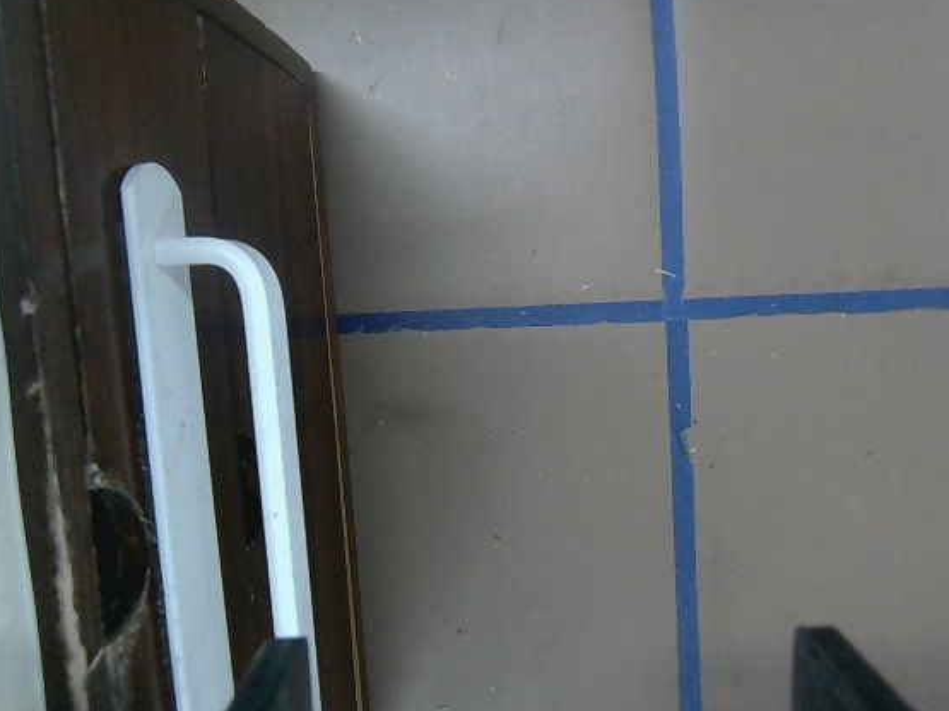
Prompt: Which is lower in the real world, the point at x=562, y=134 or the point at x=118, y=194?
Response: The one that's lower is the point at x=562, y=134.

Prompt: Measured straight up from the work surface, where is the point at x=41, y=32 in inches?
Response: Measured up from the work surface, the point at x=41, y=32 is at 7.7 in.

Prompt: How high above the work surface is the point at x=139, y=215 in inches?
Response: Measured up from the work surface, the point at x=139, y=215 is at 6.8 in.

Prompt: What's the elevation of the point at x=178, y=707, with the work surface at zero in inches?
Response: Relative to the work surface, the height of the point at x=178, y=707 is 6.7 in.

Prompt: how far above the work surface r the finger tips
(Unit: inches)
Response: The fingertips are 8.3 in off the work surface.

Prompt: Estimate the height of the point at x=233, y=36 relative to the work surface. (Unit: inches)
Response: Relative to the work surface, the height of the point at x=233, y=36 is 3.6 in.

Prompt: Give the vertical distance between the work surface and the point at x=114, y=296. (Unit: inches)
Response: Relative to the work surface, the height of the point at x=114, y=296 is 7.1 in.

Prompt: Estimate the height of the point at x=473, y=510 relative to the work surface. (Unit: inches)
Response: The point at x=473, y=510 is 0.0 in above the work surface.

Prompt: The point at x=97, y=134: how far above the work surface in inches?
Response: The point at x=97, y=134 is 7.1 in above the work surface.

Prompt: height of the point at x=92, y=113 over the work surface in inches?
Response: Relative to the work surface, the height of the point at x=92, y=113 is 7.1 in.

